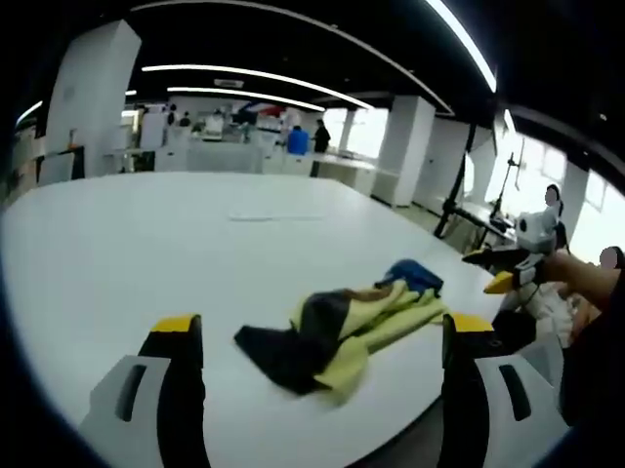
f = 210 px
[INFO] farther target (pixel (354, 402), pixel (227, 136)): Pixel (227, 136)
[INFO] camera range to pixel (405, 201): 455.6 cm
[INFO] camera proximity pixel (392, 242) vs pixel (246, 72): Pixel (392, 242)
